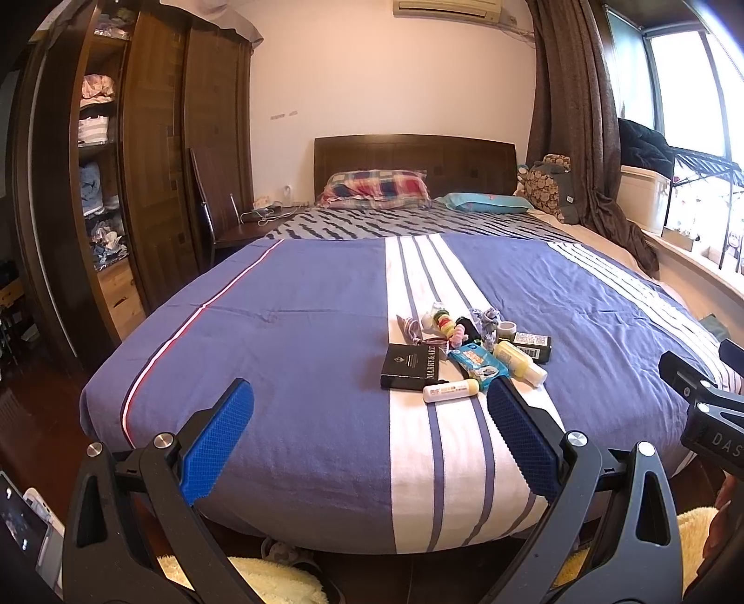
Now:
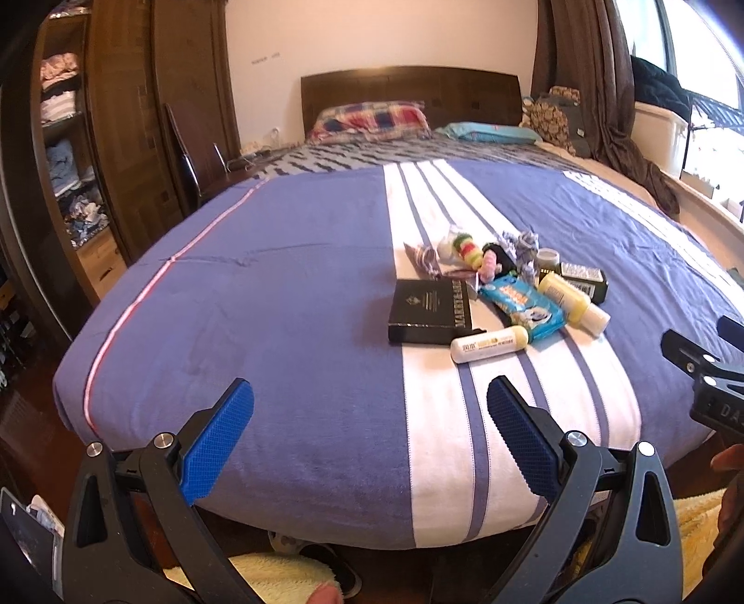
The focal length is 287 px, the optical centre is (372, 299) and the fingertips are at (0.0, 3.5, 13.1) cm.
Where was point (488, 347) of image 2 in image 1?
[449, 392]
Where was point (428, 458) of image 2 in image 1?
[402, 460]
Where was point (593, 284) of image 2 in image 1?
[539, 348]
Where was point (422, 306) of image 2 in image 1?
[405, 363]
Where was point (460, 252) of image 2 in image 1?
[438, 324]
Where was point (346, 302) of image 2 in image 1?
[349, 357]
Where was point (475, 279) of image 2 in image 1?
[446, 346]
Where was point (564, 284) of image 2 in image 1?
[513, 349]
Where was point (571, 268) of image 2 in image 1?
[523, 336]
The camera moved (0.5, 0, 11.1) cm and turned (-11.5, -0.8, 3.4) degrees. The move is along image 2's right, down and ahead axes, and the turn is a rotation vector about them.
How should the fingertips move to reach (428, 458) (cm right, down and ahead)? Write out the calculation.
Same point in image 1: (402, 460)
Lens distortion: too large to triangulate
Estimated depth ≈ 16.3 cm
Right of the camera ≈ 3.6 cm
Down from the camera ≈ 10.3 cm
Offset = (right, down, depth) − fingertips = (3.6, 10.3, 16.3) − (0.0, 3.5, 13.1) = (3.6, 6.8, 3.2) cm
Between the fingers? no
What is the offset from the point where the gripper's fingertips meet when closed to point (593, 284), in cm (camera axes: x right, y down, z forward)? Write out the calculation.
Same point in image 1: (539, 348)
Lens distortion: too large to triangulate
Estimated depth ≈ 23.5 cm
Right of the camera ≈ 23.1 cm
Down from the camera ≈ -1.6 cm
Offset = (right, down, depth) − fingertips = (23.1, -1.6, 23.5) − (0.0, 3.5, 13.1) = (23.1, -5.1, 10.4) cm
Between the fingers? no
